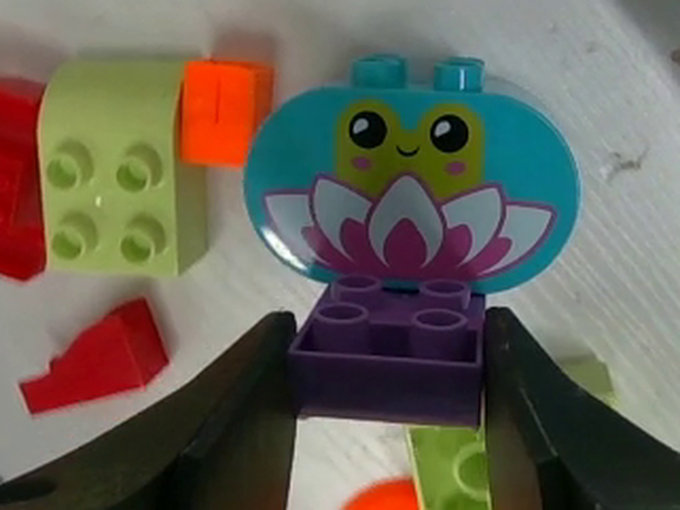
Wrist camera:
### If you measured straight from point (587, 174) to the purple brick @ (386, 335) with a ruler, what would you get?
Roughly 2.9 inches

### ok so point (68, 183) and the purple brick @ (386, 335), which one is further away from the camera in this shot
Point (68, 183)

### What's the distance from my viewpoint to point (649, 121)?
Roughly 7.1 inches

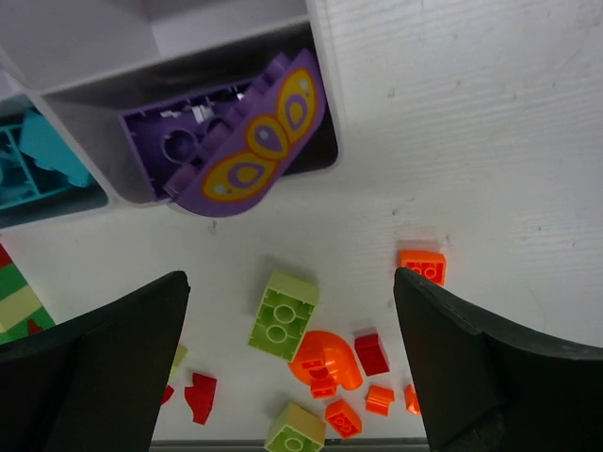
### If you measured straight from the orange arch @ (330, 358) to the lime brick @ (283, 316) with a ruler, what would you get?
Roughly 1.9 inches

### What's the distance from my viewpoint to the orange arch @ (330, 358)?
Roughly 9.5 inches

